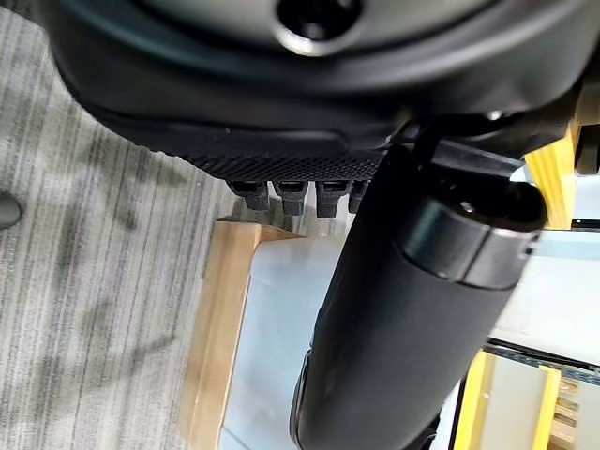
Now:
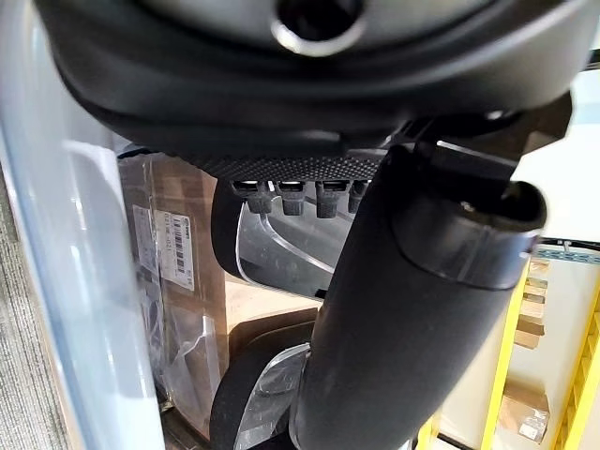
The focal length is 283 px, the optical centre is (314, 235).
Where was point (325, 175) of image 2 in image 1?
on the gripper
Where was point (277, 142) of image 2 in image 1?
on the gripper
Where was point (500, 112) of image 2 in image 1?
on the gripper
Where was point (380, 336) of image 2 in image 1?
on the gripper
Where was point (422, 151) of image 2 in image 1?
on the gripper
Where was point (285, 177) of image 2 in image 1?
on the gripper
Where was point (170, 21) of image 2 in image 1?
on the gripper
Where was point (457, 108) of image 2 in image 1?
on the gripper
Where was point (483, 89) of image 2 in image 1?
on the gripper
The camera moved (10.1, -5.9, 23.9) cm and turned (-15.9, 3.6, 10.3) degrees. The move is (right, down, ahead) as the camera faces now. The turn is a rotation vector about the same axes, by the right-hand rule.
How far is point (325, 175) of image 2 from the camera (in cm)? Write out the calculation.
In image 1: it moves with the camera, so can't triangulate
Depth ~ 9.4 cm
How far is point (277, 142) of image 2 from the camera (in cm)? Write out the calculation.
In image 1: it moves with the camera, so can't triangulate
Depth ~ 6.2 cm
